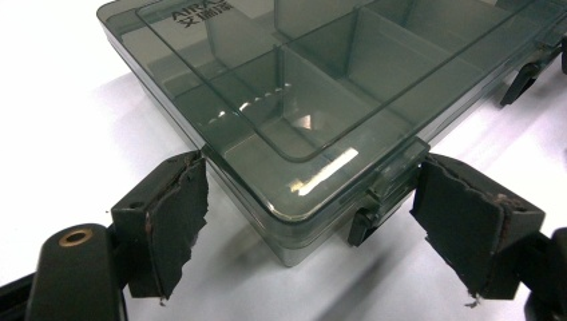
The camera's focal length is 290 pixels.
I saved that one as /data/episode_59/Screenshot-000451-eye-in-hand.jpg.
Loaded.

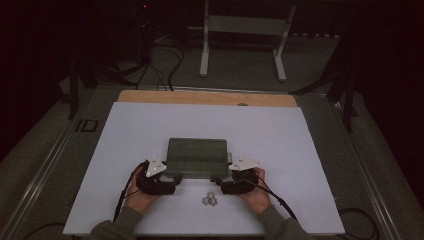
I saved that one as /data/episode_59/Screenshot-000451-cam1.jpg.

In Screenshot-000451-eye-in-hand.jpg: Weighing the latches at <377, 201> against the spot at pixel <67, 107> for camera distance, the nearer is the latches at <377, 201>.
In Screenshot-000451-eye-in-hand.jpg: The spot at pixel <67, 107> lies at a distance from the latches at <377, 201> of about 17 cm.
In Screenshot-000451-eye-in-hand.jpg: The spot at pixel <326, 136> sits 9 cm from the camera.
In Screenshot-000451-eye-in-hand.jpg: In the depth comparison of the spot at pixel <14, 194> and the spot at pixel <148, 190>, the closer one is the spot at pixel <148, 190>.
